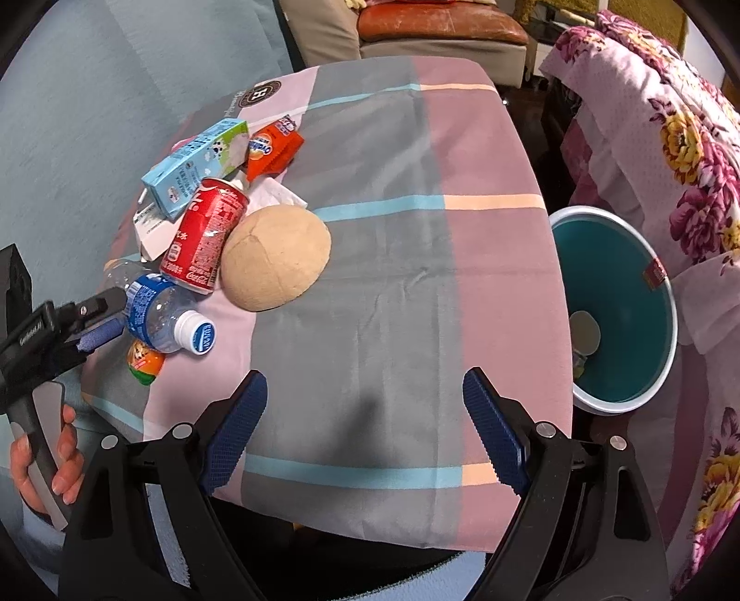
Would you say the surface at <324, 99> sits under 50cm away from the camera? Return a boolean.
true
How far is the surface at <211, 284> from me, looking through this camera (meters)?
0.218m
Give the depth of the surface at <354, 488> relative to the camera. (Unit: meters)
0.160m
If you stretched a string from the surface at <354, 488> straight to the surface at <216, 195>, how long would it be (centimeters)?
24.5cm
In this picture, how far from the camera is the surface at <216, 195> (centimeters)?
20.1cm
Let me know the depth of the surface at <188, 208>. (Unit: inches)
7.7in
